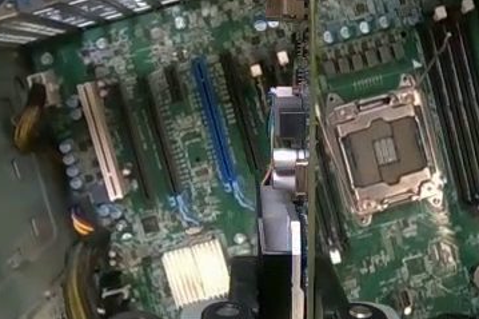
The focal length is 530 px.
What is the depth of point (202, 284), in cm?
38.8
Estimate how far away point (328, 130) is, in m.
0.382
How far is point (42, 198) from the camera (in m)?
0.355
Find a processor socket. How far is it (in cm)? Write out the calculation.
Pixel: (379, 138)
Opposite edges: (371, 98), (395, 205)
Apparent size = sqrt((395 - 371)^2 + (205 - 98)^2) = 110 px
Real size: about 8.1 cm
Distance = focal length * real size / apparent size = 530 * 8.1 / 110 = 39.0 cm
